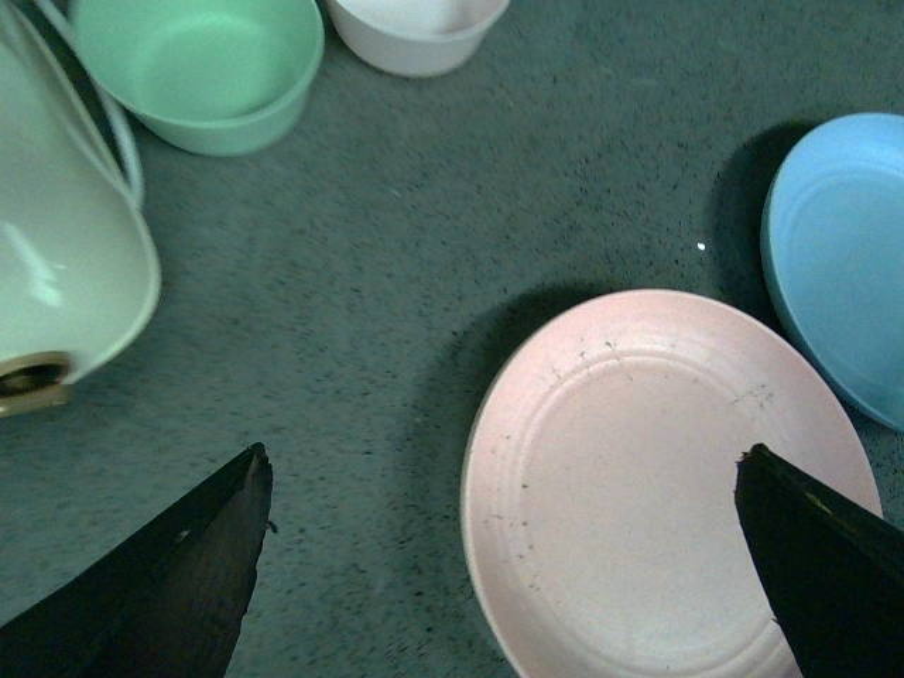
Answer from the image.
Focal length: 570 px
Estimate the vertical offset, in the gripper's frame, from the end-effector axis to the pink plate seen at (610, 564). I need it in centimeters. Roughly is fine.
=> down 17cm
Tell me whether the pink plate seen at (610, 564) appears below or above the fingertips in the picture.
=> below
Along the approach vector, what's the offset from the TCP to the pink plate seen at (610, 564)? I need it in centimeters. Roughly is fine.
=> about 11cm
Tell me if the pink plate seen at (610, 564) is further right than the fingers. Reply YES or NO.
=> YES
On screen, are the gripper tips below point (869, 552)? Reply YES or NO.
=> NO
